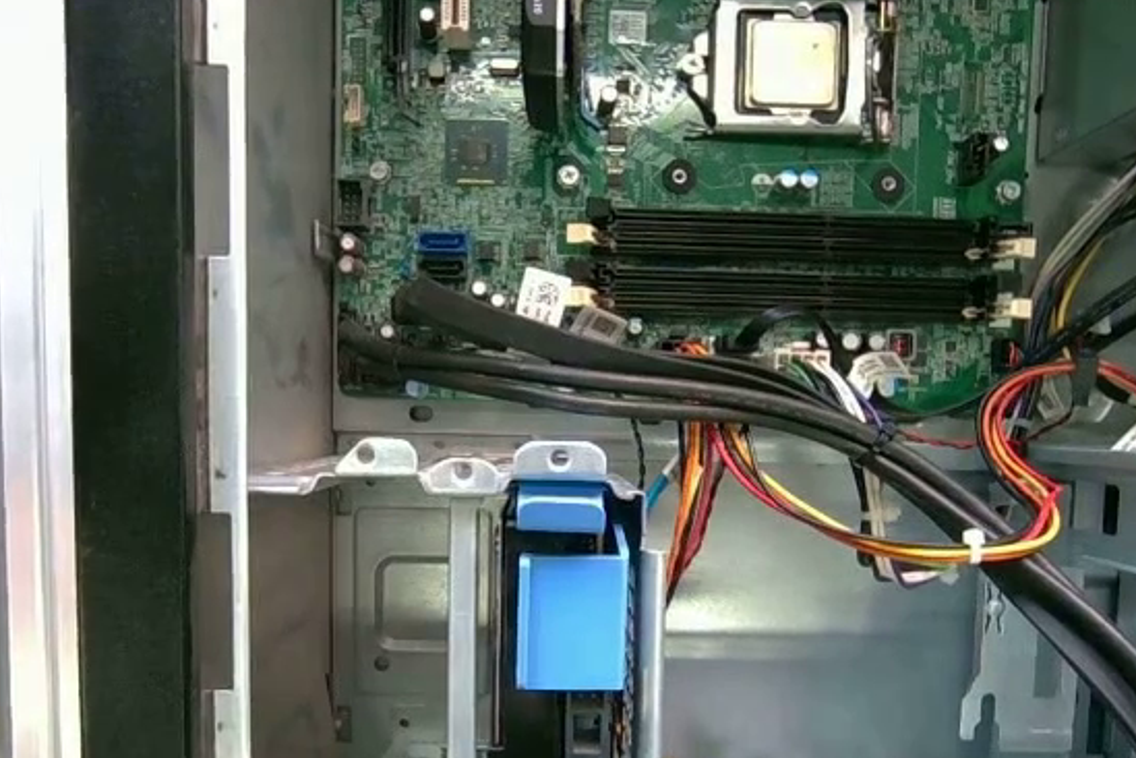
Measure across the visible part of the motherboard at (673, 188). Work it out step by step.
Physical size: about 24.2 cm
Endpoints: (336, 183), (1023, 194)
Size in pixels = sqrt((1023 - 336)^2 + (194 - 183)^2) = 687 px
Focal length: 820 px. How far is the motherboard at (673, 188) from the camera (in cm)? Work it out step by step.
Depth = focal length * physical size / size in pixels = 820 * 24.2 / 687 = 28.9 cm
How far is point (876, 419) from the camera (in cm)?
24.4
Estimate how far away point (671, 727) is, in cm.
31.9
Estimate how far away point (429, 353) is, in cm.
23.4
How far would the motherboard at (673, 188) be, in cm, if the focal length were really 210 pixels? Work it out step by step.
Depth = focal length * physical size / size in pixels = 210 * 24.2 / 687 = 7.4 cm
